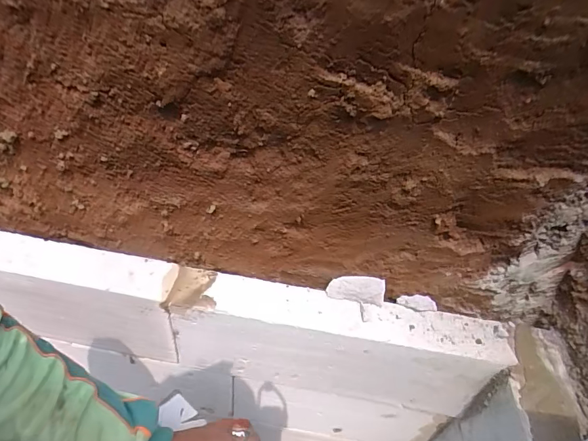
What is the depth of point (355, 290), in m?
0.613
